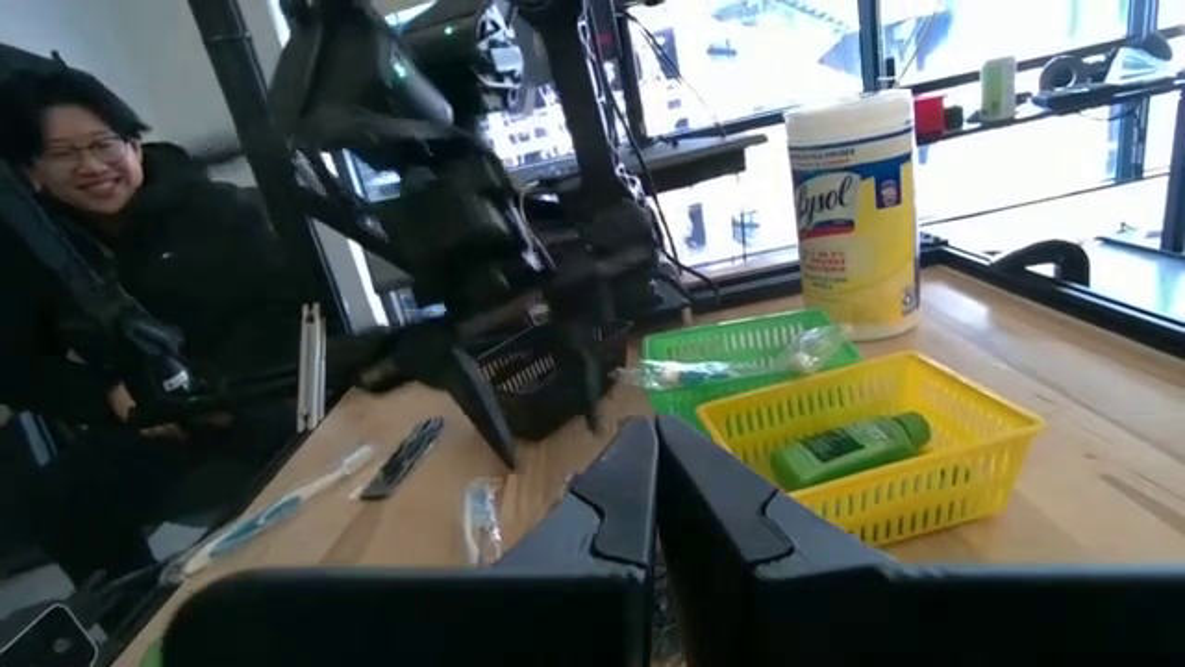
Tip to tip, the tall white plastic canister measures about 0.209 meters.
